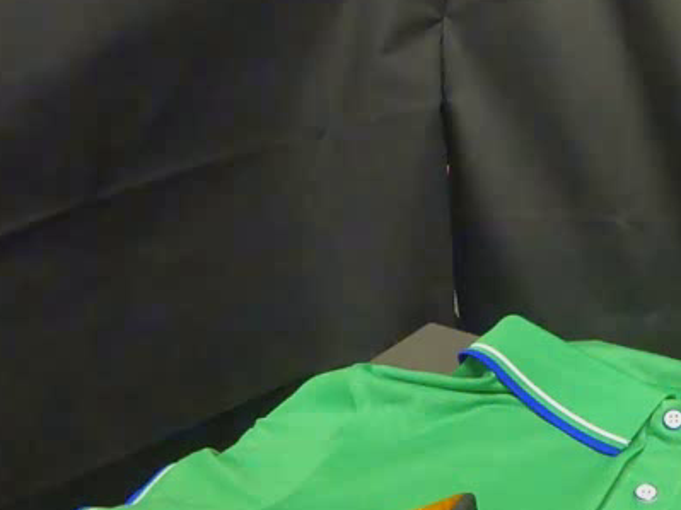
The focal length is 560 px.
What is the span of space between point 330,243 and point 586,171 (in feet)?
1.30

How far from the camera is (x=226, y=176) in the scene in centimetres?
73.4

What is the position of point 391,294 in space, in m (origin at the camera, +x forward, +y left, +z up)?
(0.879, -0.081, -0.069)

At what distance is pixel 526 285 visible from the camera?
0.86 meters

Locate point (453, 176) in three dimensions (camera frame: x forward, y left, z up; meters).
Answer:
(0.890, -0.178, 0.145)

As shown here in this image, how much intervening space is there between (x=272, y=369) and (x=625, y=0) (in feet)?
2.57

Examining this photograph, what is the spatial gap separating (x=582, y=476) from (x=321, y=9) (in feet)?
2.47

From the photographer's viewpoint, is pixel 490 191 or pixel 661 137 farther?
pixel 490 191

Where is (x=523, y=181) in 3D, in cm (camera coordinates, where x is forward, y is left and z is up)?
(82.2, -27.5, 13.1)

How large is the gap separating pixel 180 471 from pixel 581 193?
0.71m

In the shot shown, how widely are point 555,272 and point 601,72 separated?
0.36 meters

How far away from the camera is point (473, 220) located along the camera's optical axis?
883 millimetres

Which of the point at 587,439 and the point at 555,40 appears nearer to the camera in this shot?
the point at 587,439

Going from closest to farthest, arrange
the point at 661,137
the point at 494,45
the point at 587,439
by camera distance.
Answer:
the point at 587,439
the point at 661,137
the point at 494,45

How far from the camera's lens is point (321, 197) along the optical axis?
803 millimetres

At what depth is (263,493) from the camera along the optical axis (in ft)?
0.81

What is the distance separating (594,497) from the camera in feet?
0.63

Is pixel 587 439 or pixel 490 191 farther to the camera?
pixel 490 191

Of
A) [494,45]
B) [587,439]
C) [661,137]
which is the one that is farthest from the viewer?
[494,45]

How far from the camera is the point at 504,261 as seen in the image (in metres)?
0.87

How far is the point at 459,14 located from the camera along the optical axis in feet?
2.68

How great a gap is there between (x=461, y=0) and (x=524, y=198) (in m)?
0.39

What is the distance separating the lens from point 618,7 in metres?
0.67
